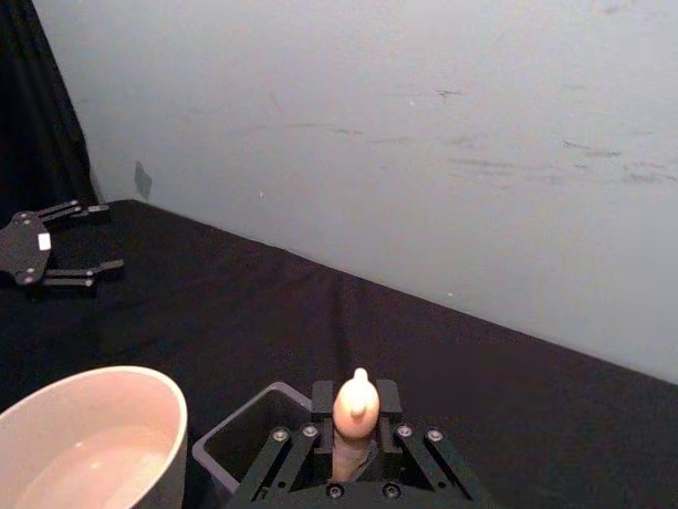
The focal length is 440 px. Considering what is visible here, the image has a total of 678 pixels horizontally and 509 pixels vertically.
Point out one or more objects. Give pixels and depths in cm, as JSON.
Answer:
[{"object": "stirring spoon", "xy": [355, 415], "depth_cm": 14.2}]

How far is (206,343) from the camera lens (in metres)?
0.44

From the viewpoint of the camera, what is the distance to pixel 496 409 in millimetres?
343

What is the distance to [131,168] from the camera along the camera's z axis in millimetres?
812

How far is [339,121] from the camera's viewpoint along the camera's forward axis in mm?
470

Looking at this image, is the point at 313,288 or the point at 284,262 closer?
the point at 313,288

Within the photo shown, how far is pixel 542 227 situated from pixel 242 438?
0.988 feet

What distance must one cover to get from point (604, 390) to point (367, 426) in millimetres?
297

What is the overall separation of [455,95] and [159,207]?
0.60 m

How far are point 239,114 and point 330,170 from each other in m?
0.16

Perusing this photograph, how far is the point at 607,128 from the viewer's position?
319 millimetres

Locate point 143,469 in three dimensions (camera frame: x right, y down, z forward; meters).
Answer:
(-0.137, 0.150, 0.299)

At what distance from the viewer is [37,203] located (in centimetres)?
89.4

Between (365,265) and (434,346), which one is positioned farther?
(365,265)

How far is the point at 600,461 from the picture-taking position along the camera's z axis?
11.72 inches

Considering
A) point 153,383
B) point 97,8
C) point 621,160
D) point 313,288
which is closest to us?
point 153,383

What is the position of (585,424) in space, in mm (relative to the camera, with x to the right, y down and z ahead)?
(185, 127, 325)

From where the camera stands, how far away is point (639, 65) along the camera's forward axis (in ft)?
0.96
